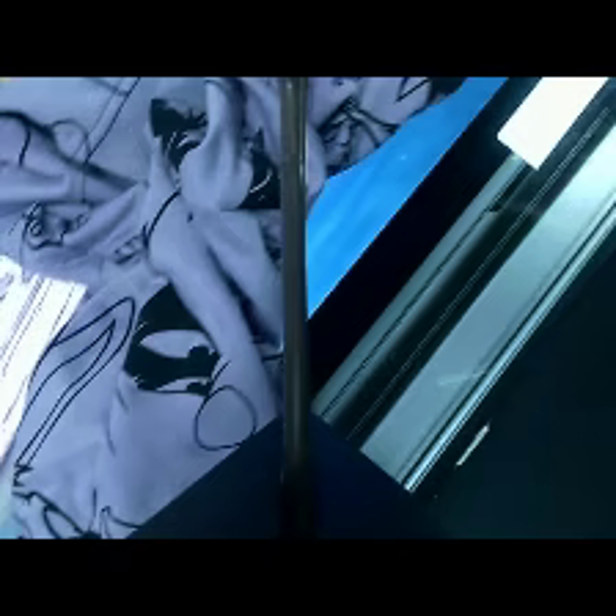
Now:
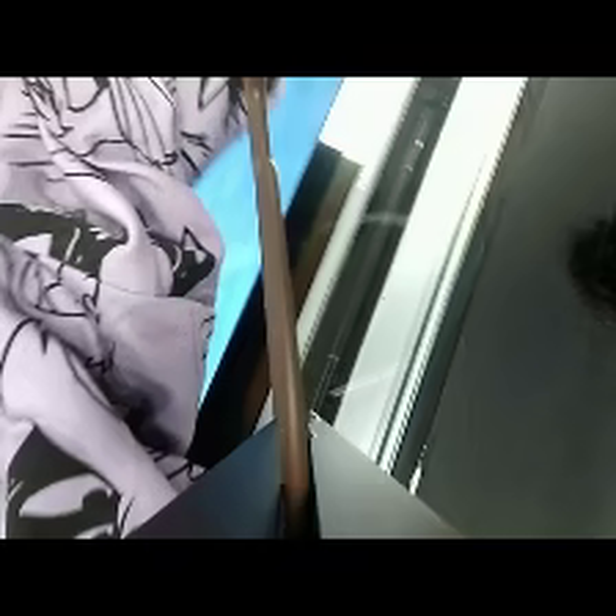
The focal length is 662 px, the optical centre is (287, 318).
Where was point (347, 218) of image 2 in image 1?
[485, 195]
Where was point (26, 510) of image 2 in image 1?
[145, 343]
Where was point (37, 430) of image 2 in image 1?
[170, 285]
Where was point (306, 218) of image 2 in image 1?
[447, 185]
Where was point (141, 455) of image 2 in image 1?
[243, 333]
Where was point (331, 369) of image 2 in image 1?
[428, 323]
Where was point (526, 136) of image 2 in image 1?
out of view
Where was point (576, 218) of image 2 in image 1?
out of view
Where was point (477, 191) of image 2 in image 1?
out of view
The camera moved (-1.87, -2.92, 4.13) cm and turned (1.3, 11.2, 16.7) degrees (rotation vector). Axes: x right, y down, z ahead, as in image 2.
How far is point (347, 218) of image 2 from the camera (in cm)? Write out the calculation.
Match in image 1: (485, 195)
Lens distortion: small
With the camera's turn undone = (485, 195) rotated by (-1.3, -11.2, -16.7) degrees = (312, 183)
Parallax in x = 312 − 347 = -35 px
Pixels from centre = 312 − 287 = 25 px
Depth = (focal length × move right − pixels from centre × move ahead) ÷ parallax = (662 × (-1.87) − 25 × 4.13) ÷ (-35) = (-1237.94 − 103.25) ÷ (-35) = -1341.19 ÷ (-35) = 38.3 cm
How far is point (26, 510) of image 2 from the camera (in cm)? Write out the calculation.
Match in image 1: (145, 343)
Lens distortion: small
With the camera's turn undone = (145, 343) rotated by (-1.3, -11.2, -16.7) degrees = (20, 422)
Parallax in y = 422 − 510 = -88 px
Pixels from centre = 422 − 318 = 104 px
Depth = (focal length × move down − pixels from centre × move ahead) ÷ parallax = (662 × (-2.92) − 104 × 4.13) ÷ (-88) = (-1933.04 − 429.52) ÷ (-88) = -2362.56 ÷ (-88) = 26.8 cm
